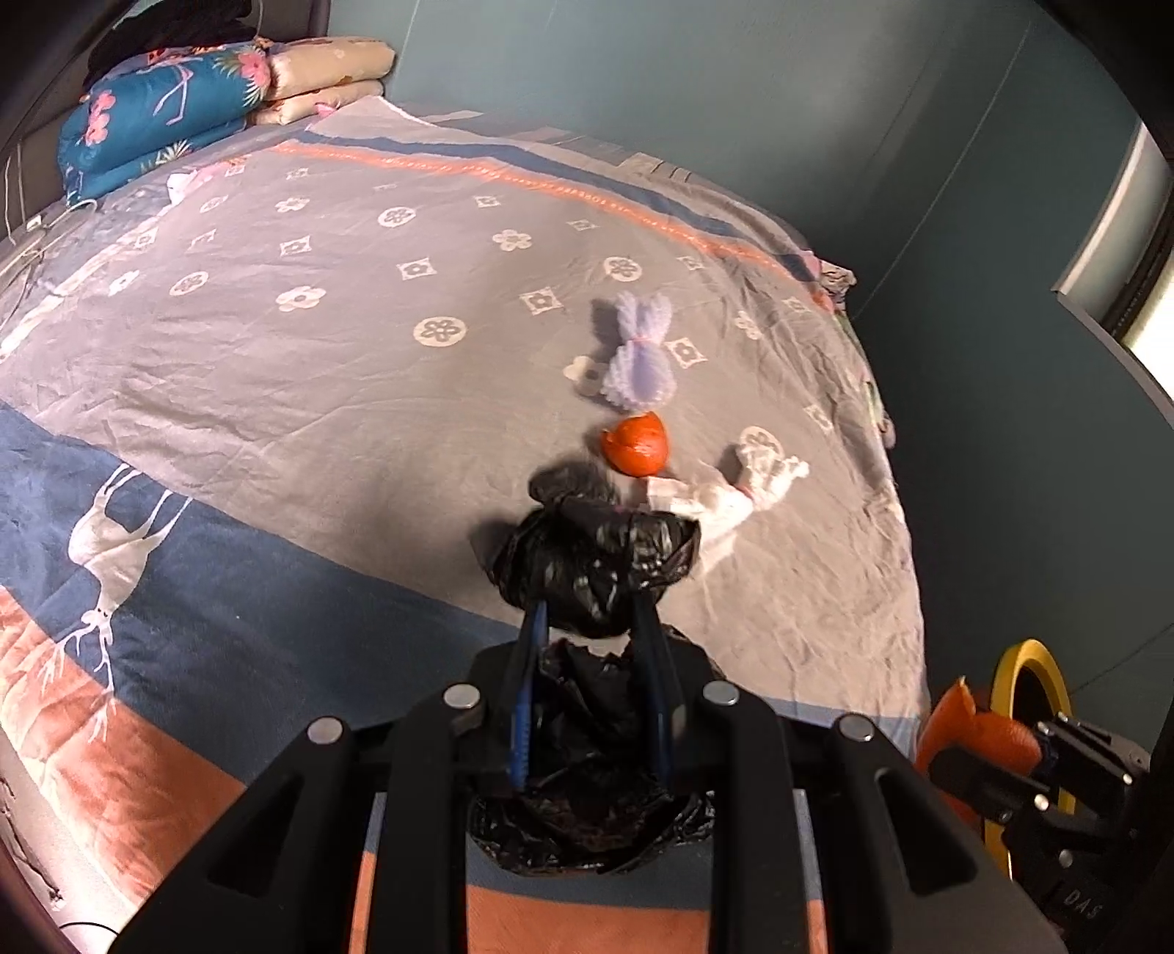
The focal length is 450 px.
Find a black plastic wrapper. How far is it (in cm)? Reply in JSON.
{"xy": [588, 551], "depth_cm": 11.2}
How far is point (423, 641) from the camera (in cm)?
20.1
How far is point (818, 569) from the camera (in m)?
0.31
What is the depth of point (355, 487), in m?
0.24
